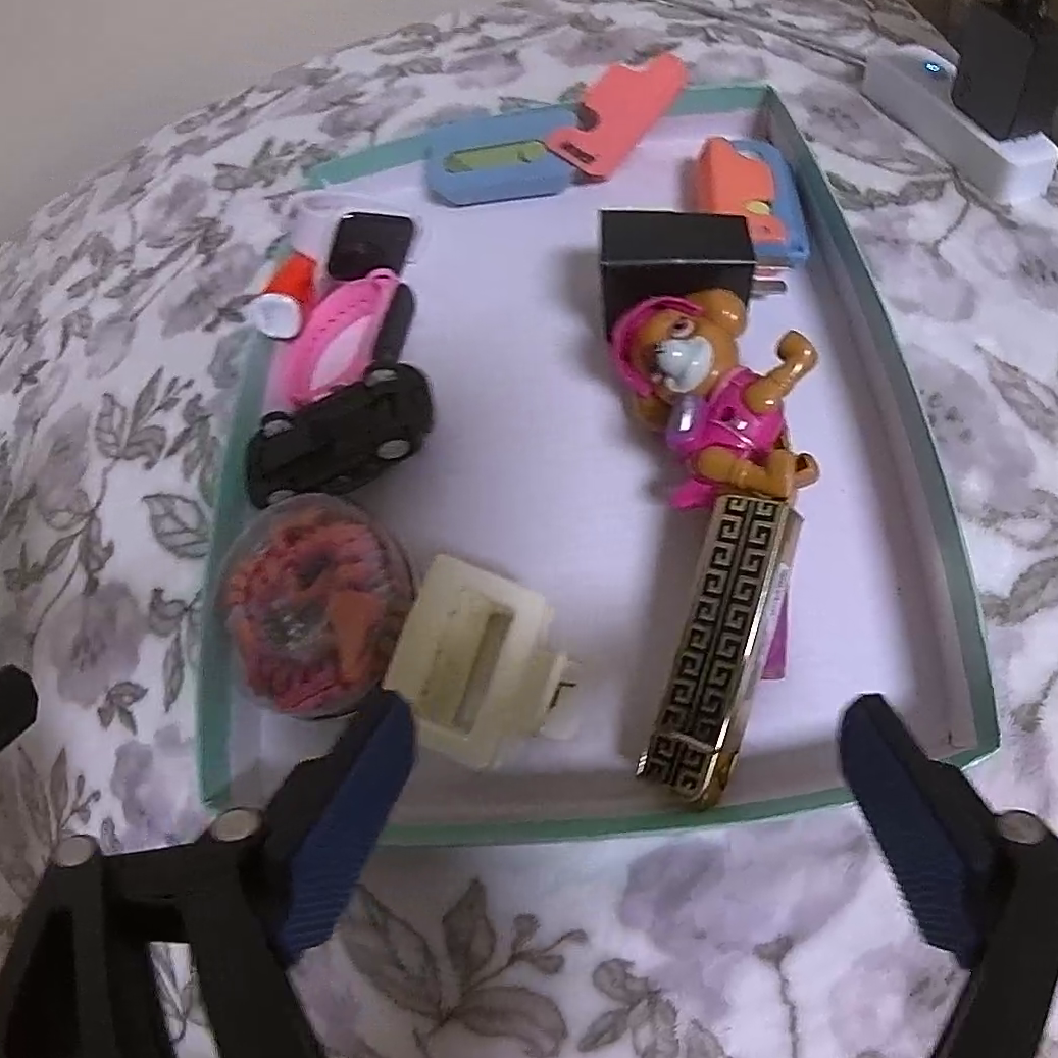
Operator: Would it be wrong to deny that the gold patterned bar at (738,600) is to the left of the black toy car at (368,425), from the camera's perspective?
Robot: no
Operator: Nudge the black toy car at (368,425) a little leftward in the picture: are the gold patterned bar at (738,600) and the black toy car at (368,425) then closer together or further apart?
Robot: further apart
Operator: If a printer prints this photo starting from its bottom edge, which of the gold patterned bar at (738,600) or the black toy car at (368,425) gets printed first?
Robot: the gold patterned bar
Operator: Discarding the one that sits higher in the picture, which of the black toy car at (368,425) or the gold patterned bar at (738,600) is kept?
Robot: the gold patterned bar
